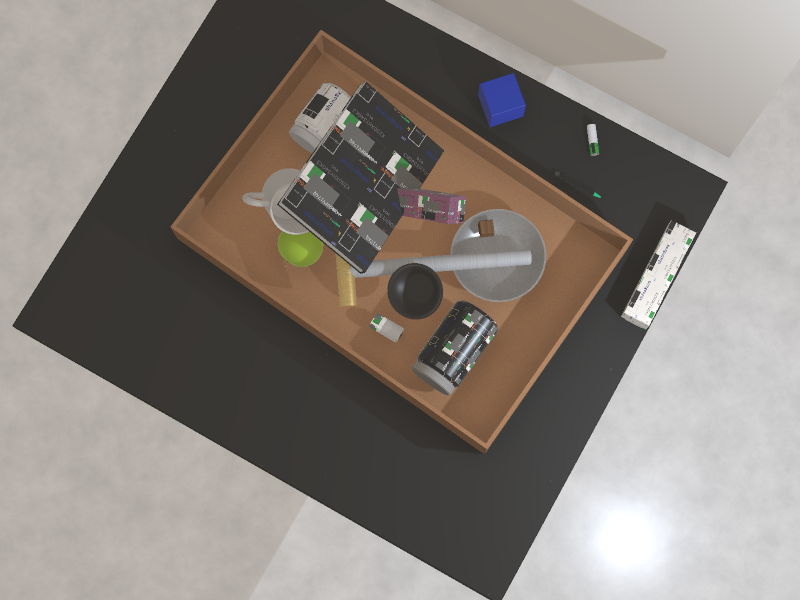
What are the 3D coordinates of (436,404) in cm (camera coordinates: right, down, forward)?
(5.7, 16.4, 236.4)

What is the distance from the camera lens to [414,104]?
7.962 ft

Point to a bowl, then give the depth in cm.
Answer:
(415, 291), 234.7 cm

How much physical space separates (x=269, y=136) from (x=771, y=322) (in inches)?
45.58

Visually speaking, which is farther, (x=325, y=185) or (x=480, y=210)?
(x=480, y=210)

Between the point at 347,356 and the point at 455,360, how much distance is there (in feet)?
0.59

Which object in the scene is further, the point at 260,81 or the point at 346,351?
the point at 260,81

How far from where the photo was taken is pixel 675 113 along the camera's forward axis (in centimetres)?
303.2

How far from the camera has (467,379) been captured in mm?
2372

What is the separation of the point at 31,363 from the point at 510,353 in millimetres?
1110

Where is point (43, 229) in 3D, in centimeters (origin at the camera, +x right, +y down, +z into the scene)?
(-72.6, -14.4, 306.9)

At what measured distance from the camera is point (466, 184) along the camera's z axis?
243.7 centimetres

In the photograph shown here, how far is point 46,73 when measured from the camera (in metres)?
3.14

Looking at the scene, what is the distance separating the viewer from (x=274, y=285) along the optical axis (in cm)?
240.4

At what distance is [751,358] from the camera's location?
301.0 cm

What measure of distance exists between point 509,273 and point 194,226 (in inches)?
20.13

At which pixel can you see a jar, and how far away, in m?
[318, 116], 2.391 m

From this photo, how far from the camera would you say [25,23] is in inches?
124.42
